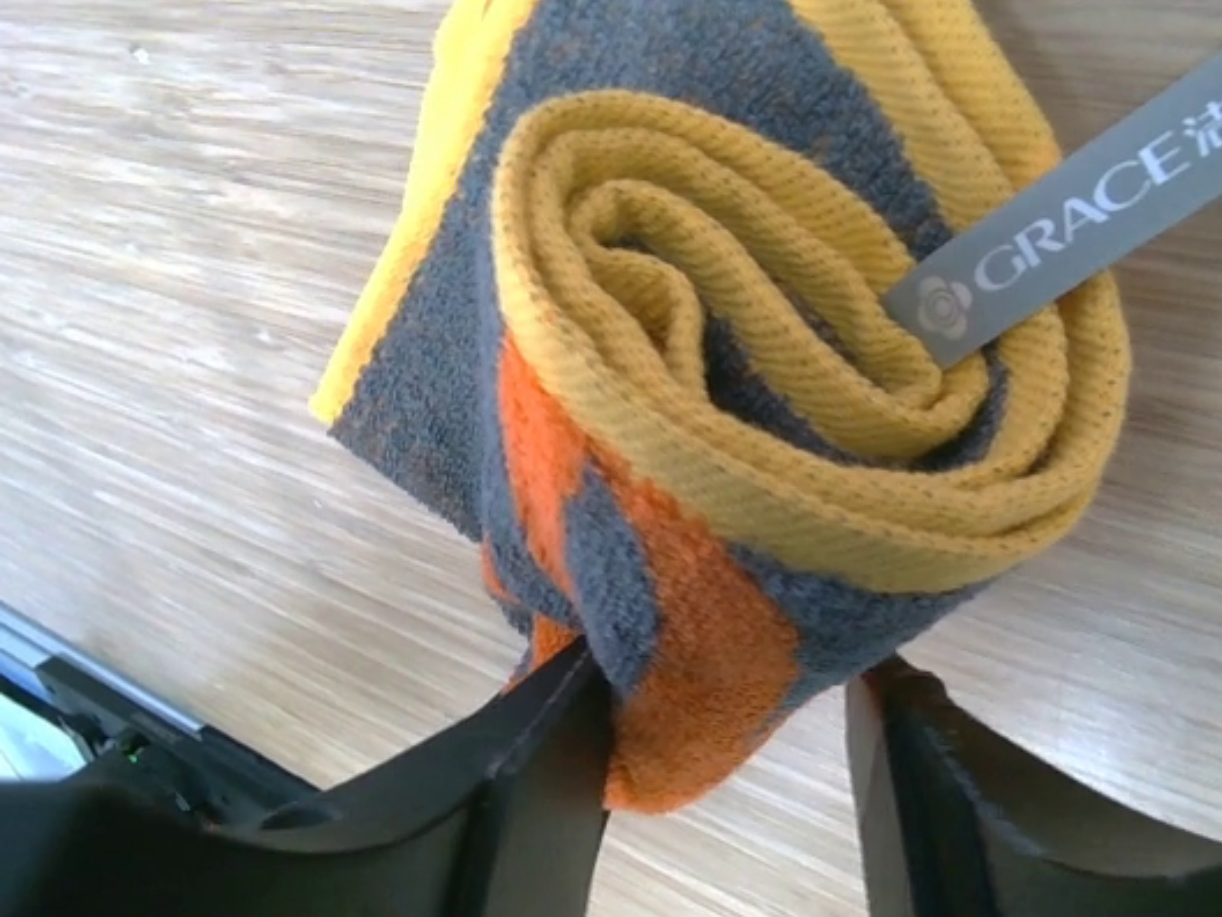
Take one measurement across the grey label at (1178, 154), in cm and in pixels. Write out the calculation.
Real span: about 1.2 cm
Edge pixels: (1144, 105), (1210, 200)
Span in pixels = sqrt((1210 - 1144)^2 + (200 - 105)^2) = 116 px
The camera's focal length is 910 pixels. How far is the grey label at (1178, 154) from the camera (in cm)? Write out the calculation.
Depth = focal length * real span / span in pixels = 910 * 1.2 / 116 = 9.4 cm
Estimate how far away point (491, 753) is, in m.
0.091
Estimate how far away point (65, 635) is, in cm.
43.4
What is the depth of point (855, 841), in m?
0.203
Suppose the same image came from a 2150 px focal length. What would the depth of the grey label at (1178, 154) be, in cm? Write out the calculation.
Depth = focal length * real span / span in pixels = 2150 * 1.2 / 116 = 22.2 cm
